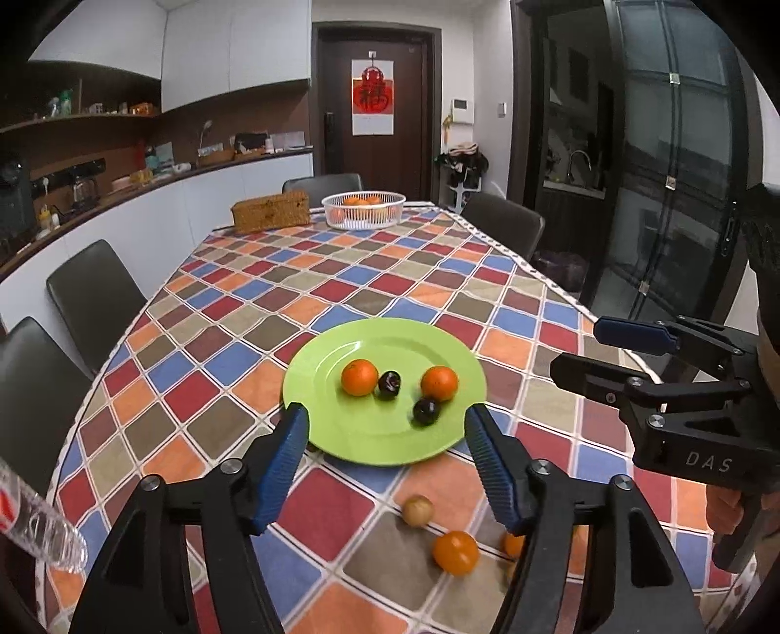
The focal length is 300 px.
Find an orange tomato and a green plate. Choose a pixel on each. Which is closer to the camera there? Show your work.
Orange tomato: pixel (456, 551), depth ≈ 16.5 cm
Green plate: pixel (366, 430), depth ≈ 28.2 cm
Comparison: 16.5 < 28.2
Closer: orange tomato
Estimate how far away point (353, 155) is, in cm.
208.0
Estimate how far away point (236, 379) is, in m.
0.34
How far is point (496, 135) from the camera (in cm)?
168.7
